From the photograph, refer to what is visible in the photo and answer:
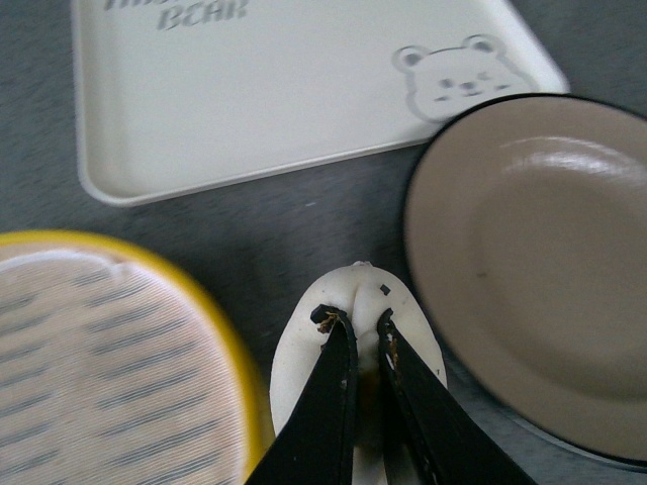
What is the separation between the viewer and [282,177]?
0.289 m

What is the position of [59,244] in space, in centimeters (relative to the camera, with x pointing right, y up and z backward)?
(-13.0, 0.2, -19.6)

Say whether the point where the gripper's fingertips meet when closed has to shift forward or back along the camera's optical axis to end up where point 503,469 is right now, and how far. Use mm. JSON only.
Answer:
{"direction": "back", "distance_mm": 44}

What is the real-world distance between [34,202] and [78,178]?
3.1 centimetres

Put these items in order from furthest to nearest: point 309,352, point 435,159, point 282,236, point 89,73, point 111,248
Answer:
point 89,73
point 282,236
point 435,159
point 111,248
point 309,352

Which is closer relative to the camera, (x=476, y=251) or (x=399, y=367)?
(x=399, y=367)

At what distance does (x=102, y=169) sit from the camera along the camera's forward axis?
10.77 inches

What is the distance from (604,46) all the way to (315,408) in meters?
0.461

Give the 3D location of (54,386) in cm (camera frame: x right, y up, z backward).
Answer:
(-13.2, -6.8, -19.6)

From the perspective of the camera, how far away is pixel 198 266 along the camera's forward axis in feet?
0.827

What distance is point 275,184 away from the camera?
0.285m

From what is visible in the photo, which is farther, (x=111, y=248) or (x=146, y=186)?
(x=146, y=186)

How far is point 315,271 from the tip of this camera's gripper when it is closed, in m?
0.156

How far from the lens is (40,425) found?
18.8 centimetres

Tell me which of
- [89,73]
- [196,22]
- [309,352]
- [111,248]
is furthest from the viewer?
[196,22]

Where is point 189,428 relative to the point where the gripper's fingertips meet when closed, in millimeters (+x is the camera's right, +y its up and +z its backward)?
(-72, -64, -89)

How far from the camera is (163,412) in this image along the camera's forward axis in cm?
19.4

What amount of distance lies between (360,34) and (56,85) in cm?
26.0

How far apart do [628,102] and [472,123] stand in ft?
0.625

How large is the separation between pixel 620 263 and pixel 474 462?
0.828ft

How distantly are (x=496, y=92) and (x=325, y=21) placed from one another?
0.168 m

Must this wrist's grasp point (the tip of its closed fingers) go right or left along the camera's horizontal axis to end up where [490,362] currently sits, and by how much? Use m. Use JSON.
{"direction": "right", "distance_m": 0.076}

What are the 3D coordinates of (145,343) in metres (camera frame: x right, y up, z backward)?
(-0.091, -0.048, -0.205)

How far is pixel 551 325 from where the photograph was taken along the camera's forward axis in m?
0.234

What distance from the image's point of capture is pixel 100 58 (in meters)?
0.336

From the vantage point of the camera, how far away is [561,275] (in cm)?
24.8

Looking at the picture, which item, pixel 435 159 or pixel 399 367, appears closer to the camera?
pixel 399 367
